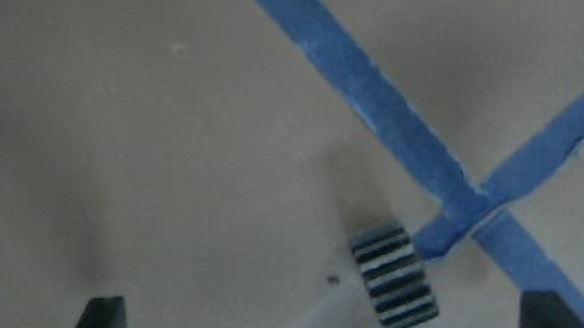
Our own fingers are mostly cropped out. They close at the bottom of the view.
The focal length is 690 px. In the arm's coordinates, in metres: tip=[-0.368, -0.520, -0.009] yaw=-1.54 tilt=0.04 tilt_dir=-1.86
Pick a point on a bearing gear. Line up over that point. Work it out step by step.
Bearing gear: pixel (393, 281)
Where the gripper would land: (319, 313)
Gap right in the image ≈ 0.015 m
Gap up in the image ≈ 0.011 m
Image right, in the arm's axes = (cos(yaw), sin(yaw)) = (cos(-1.54), sin(-1.54)) = (0.031, -1.000)
Image up, in the arm's axes = (-sin(yaw), cos(yaw)) = (1.000, 0.031)
Move = gap right × image right + gap up × image up = 0.015 × (0.031, -1.000) + 0.011 × (1.000, 0.031) = (0.011, -0.015) m
New position = tip + move = (-0.368, -0.520) + (0.011, -0.015) = (-0.357, -0.535) m
Length of the move = √(0.011² + (-0.015)²) = 0.019 m
Lined up before the move (within 0.02 m)? 0.019 < 0.02, so yes
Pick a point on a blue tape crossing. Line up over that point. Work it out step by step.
Blue tape crossing: pixel (472, 209)
Where the gripper would land: (319, 313)
Gap right in the image ≈ 0.034 m
Gap up in the image ≈ 0.024 m
Image right, in the arm's axes = (cos(yaw), sin(yaw)) = (cos(-1.54), sin(-1.54)) = (0.031, -1.000)
Image up, in the arm's axes = (-sin(yaw), cos(yaw)) = (1.000, 0.031)
Move = gap right × image right + gap up × image up = 0.034 × (0.031, -1.000) + 0.024 × (1.000, 0.031) = (0.025, -0.033) m
New position = tip + move = (-0.368, -0.520) + (0.025, -0.033) = (-0.343, -0.553) m
Length of the move = √(0.025² + (-0.033)²) = 0.041 m
Lined up before the move (within 0.02 m)? 0.041 ≥ 0.02, so no
